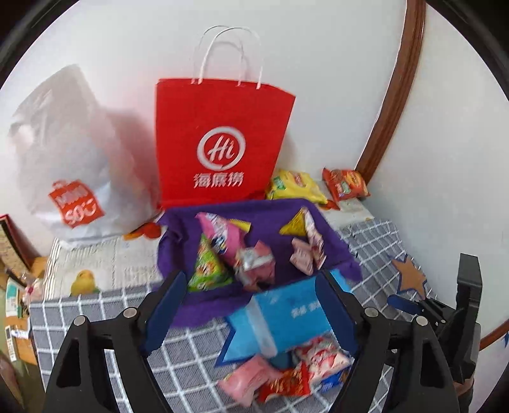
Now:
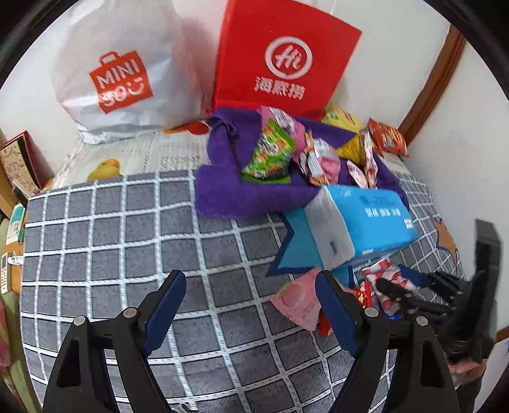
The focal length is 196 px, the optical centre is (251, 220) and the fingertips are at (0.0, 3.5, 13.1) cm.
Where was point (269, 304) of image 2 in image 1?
[218, 386]
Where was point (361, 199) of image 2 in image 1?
[289, 300]
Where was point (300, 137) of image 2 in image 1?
[234, 244]
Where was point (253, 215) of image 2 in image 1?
[199, 324]
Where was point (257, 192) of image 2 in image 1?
[197, 309]
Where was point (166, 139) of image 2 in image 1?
[126, 248]
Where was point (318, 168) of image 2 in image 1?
[247, 279]
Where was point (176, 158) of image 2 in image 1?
[136, 269]
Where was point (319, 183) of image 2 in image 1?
[251, 290]
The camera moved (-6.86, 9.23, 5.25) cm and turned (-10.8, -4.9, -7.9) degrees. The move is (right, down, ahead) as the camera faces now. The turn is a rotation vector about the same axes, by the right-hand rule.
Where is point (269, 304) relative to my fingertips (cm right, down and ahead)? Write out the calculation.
Same point in image 1: (218, 386)
Lens distortion: too large to triangulate
Depth ~ 17.5 cm
Right of the camera ~ 1.7 cm
Down from the camera ~ 7.9 cm
From the fingertips = (right, down, depth) - fingertips = (1.7, 7.9, 17.5) - (0.0, 3.5, 13.1) = (1.7, 4.4, 4.4) cm
Between the fingers? no
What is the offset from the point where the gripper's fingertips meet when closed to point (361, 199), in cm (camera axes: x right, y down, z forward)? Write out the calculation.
Same point in image 1: (289, 300)
Lens distortion: too large to triangulate
Depth ~ 20.1 cm
Right of the camera ~ 12.8 cm
Down from the camera ~ -2.5 cm
From the fingertips = (right, down, depth) - fingertips = (12.8, -2.5, 20.1) - (0.0, 3.5, 13.1) = (12.8, -6.0, 7.0) cm
Between the fingers? no
